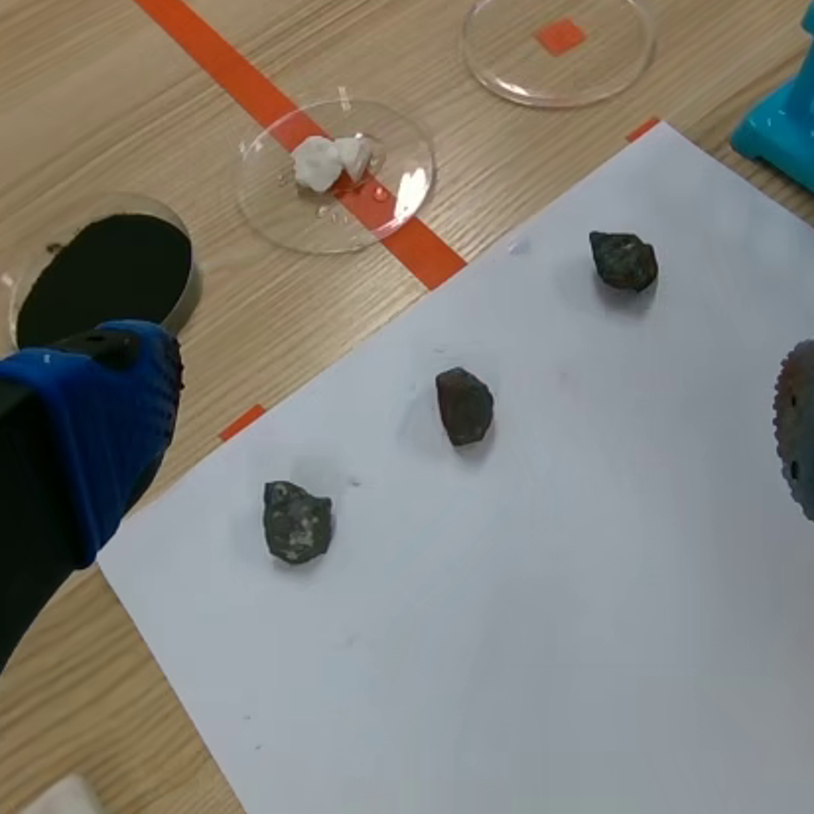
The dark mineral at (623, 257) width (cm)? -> approx. 2.3 centimetres
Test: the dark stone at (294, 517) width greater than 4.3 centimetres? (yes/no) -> no
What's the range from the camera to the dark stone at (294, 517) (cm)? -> approx. 25.9 centimetres
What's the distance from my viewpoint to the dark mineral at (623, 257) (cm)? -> approx. 29.3 centimetres
